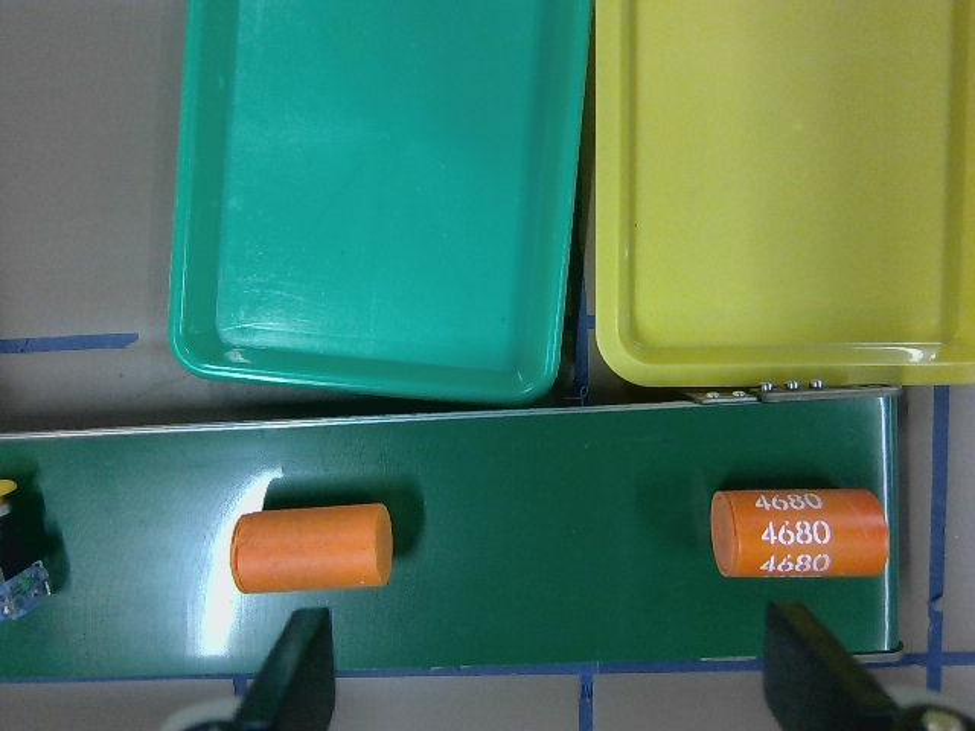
Input: how far is the teal tray at (381, 148) off the gripper centerline, left or right?
[A] 8.5cm to the right [B] 8.5cm to the left
Output: B
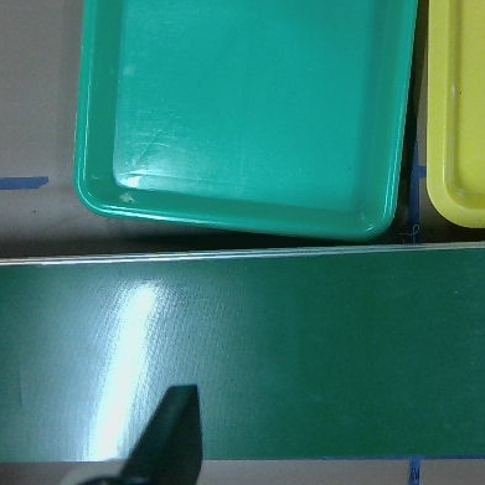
Input: how far is the teal tray at (249, 13) off the gripper centerline, left or right?
[A] 7.5cm to the left [B] 7.5cm to the right
Output: A
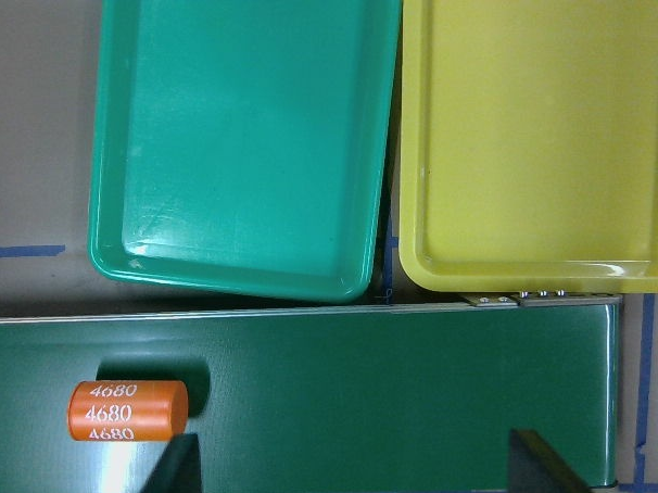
Input: how far is the yellow tray at (529, 173) off the gripper centerline, left or right?
[A] 17.9cm to the left [B] 17.9cm to the right
Output: B
